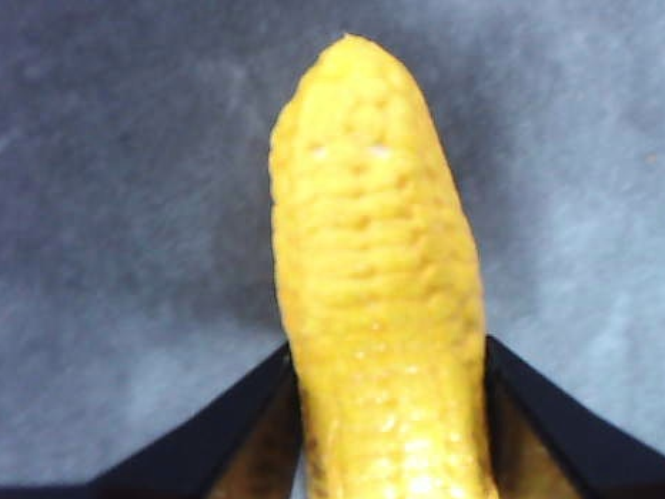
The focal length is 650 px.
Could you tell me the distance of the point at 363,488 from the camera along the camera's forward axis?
0.120m

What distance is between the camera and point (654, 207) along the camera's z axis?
6.22 inches

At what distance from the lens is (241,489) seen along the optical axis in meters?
0.105

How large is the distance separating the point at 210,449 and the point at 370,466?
0.032 metres

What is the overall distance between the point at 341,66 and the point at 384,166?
0.021 m

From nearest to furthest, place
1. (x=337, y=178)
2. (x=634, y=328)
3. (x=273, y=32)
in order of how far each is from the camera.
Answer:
1. (x=337, y=178)
2. (x=273, y=32)
3. (x=634, y=328)

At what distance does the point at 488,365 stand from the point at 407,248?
3.0 centimetres

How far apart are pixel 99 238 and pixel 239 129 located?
0.038 metres

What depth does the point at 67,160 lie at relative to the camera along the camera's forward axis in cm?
14.3

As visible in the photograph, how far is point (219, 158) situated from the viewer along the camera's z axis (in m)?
0.146

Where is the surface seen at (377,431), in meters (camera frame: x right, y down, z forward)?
(0.008, 0.033, 0.119)

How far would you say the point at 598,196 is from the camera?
15.6 cm

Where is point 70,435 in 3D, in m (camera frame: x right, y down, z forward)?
(-0.036, 0.026, 0.096)

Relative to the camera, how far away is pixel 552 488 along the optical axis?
0.321 ft

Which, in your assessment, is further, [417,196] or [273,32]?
[273,32]

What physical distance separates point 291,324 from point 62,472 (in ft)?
0.157

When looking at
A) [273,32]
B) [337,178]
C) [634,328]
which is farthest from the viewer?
[634,328]

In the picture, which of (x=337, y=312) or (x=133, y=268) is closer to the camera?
(x=337, y=312)

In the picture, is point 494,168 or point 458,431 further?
point 494,168

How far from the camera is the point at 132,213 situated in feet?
0.481

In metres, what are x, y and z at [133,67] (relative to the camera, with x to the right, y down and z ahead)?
(-0.042, -0.039, 0.141)

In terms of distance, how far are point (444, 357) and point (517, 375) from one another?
1.4 centimetres

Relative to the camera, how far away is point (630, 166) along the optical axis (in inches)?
6.12
